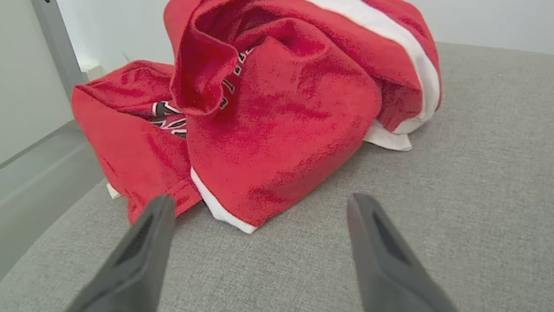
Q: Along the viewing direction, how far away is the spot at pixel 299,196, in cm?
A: Somewhere near 26.4 cm.
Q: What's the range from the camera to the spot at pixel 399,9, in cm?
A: Around 31.0 cm.
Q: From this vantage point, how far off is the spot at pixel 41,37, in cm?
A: Maybe 82.1 cm.
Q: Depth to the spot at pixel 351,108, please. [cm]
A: That's 25.0 cm.
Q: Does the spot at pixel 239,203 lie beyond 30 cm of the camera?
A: No.
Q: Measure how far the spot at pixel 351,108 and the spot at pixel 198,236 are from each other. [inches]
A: Roughly 4.6 in.
